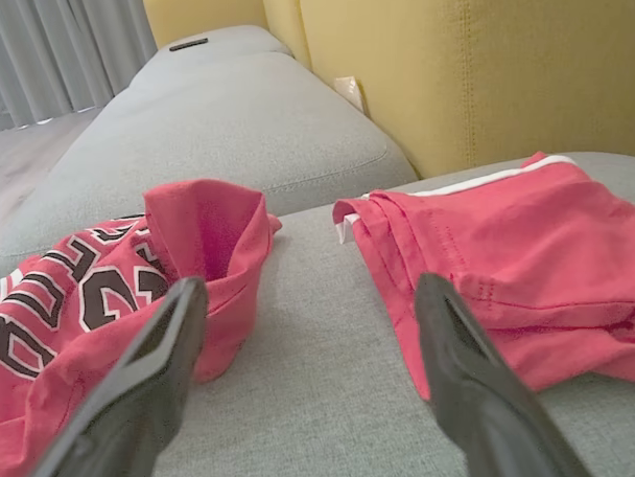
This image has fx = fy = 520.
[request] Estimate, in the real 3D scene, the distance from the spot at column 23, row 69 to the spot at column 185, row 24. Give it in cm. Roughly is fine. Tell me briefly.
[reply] That's roughly 144 cm.
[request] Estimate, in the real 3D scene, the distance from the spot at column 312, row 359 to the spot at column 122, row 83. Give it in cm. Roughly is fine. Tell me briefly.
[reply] That's roughly 371 cm.
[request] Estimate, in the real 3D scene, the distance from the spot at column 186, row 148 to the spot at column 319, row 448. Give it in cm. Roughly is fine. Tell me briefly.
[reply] That's roughly 58 cm.
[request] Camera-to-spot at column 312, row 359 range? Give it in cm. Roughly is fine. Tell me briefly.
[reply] Maybe 26 cm.
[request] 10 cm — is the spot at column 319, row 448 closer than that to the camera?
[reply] No.
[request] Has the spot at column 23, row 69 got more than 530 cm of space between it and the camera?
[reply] No.
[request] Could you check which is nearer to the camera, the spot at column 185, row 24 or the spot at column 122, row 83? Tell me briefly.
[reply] Going with the spot at column 185, row 24.
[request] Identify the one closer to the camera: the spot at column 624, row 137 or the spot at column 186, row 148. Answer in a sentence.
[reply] The spot at column 624, row 137 is closer to the camera.
